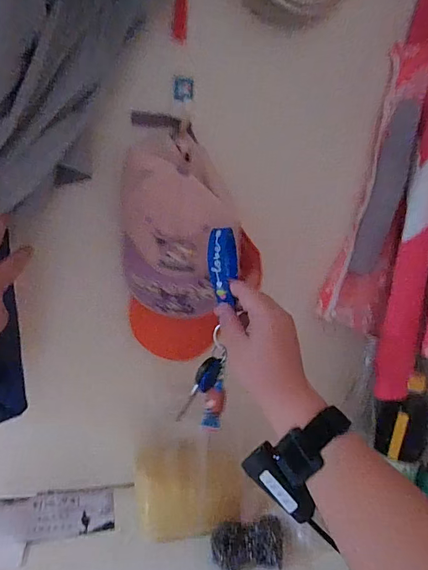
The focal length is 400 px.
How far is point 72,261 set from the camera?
22.23 inches

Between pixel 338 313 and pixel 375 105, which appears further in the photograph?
pixel 338 313

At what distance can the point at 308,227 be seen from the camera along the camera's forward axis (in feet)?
2.01

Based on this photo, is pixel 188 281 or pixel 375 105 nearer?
pixel 188 281

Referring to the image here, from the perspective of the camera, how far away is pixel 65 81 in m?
0.38

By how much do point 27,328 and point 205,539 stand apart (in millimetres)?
397

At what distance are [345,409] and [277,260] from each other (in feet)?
0.88

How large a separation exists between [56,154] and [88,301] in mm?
241

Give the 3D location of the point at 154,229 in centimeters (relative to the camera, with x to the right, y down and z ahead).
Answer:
(-6.8, -6.4, 45.6)

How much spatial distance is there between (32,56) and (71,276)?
0.30m

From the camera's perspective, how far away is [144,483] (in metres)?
0.58

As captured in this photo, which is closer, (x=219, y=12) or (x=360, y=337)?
(x=219, y=12)

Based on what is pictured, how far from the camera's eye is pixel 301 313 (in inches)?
24.94

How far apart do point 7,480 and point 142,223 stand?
47.7 cm

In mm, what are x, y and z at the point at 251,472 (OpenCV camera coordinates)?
(34, 171, 362)

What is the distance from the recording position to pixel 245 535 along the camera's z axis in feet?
1.87

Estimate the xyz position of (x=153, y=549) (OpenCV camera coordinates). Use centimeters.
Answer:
(-8.4, 36.7, 55.0)

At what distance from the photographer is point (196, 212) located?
1.458ft

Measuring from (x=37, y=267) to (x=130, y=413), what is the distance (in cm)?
25.3

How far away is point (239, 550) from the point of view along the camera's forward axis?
0.55 m

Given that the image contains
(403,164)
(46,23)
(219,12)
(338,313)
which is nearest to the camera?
(46,23)

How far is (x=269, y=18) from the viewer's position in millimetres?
511

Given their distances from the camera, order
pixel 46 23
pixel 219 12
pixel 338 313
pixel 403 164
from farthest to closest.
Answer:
pixel 338 313
pixel 403 164
pixel 219 12
pixel 46 23
